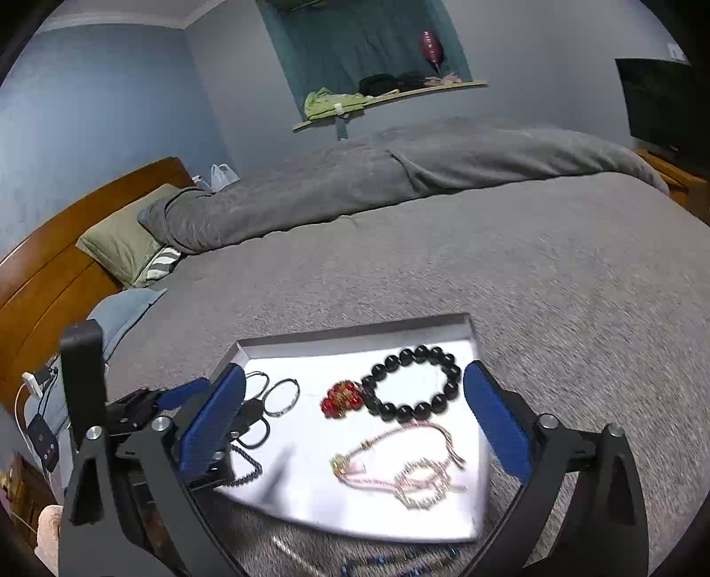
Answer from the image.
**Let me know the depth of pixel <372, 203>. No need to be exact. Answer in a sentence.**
Relative to the camera, pixel <372, 203> sits at a depth of 66 centimetres.

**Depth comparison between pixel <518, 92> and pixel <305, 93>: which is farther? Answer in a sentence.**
Checking pixel <518, 92> against pixel <305, 93>, the farther from the camera turns out to be pixel <305, 93>.

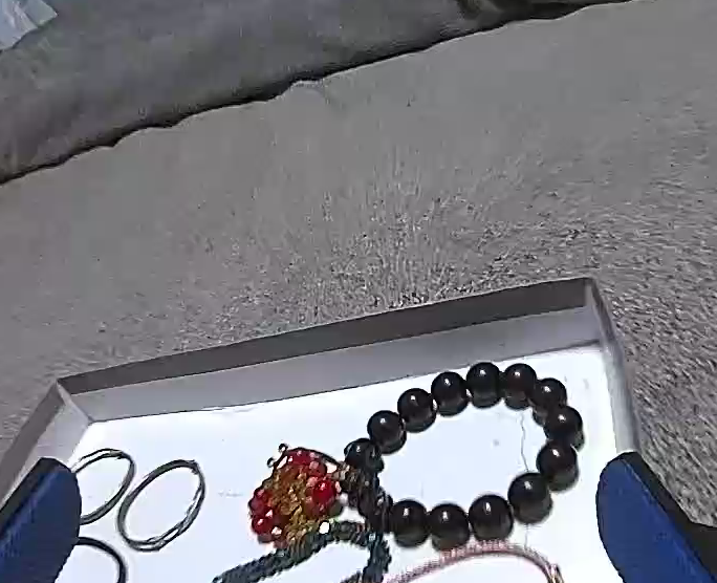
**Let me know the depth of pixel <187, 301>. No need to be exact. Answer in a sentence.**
Relative to the camera, pixel <187, 301> sits at a depth of 41 centimetres.

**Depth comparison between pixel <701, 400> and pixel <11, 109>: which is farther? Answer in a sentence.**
Checking pixel <701, 400> against pixel <11, 109>, the farther from the camera turns out to be pixel <11, 109>.

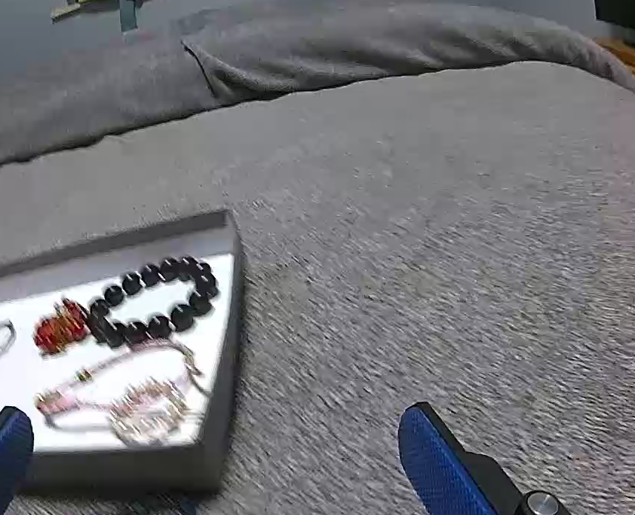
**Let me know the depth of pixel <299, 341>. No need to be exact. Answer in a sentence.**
Relative to the camera, pixel <299, 341> sits at a depth of 24 centimetres.

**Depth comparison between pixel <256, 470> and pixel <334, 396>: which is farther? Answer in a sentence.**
Checking pixel <256, 470> against pixel <334, 396>, the farther from the camera turns out to be pixel <334, 396>.

